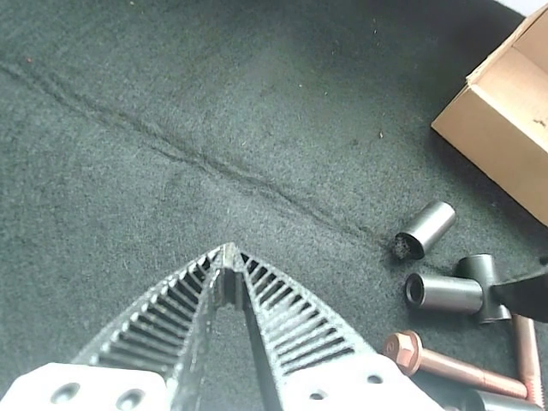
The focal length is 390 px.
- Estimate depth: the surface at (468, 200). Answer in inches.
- ~12.3 in.
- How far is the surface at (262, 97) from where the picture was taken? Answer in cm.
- ~32.4 cm.
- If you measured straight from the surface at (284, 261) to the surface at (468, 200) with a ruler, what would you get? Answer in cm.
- ~16.3 cm.
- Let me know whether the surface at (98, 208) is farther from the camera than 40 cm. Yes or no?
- No.
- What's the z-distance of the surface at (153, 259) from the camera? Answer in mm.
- ~250 mm.
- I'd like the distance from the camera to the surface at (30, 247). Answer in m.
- ~0.240 m.
